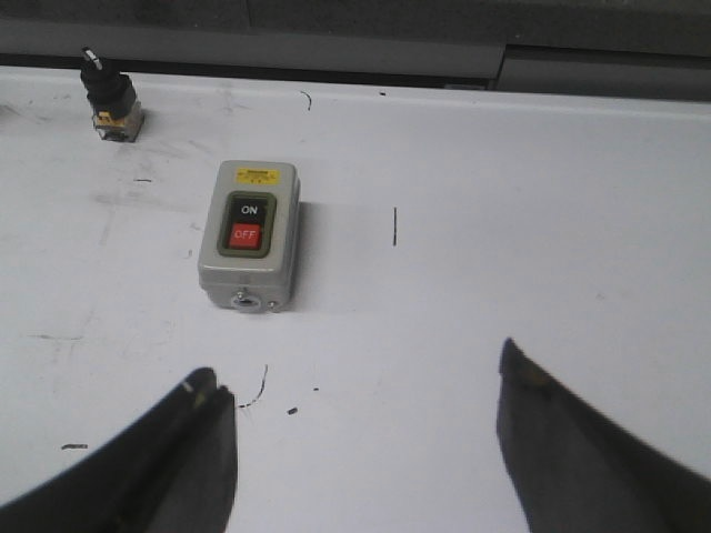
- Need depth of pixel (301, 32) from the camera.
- 47.6 cm
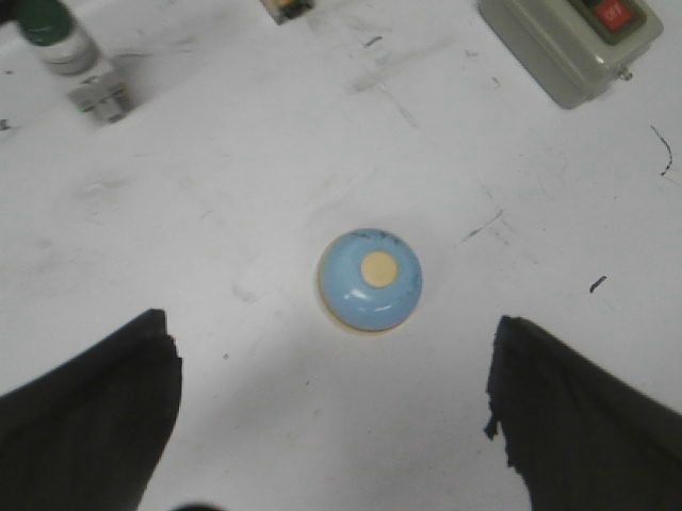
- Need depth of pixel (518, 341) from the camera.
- 10.1 cm
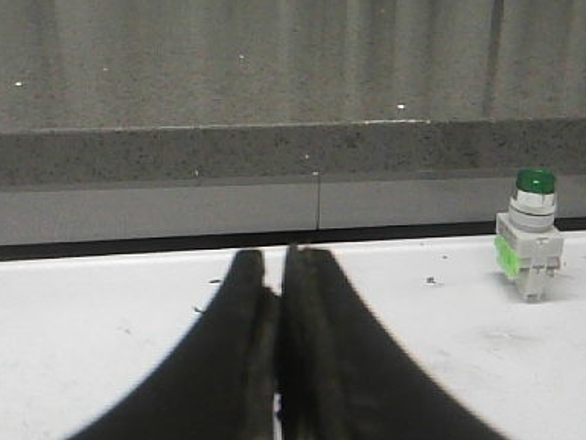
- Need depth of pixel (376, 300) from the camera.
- 49.4 cm
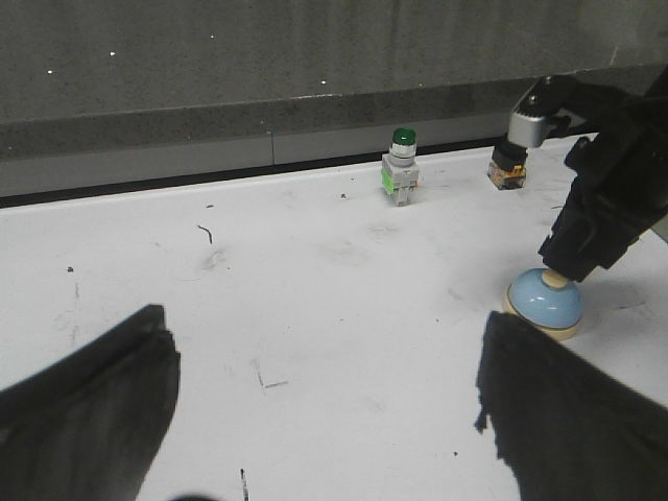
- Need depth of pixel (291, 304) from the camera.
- 44.9 cm
